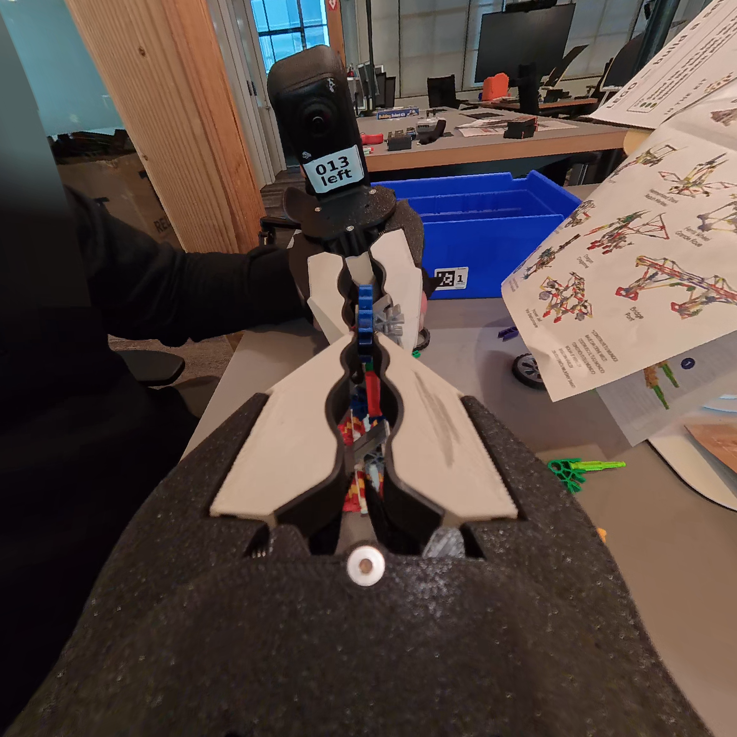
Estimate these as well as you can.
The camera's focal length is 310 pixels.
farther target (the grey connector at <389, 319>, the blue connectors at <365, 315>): grey connector
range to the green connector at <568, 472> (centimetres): 21.5
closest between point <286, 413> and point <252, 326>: point <286, 413>
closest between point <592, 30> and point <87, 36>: point <87, 36>
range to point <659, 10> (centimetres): 72.5
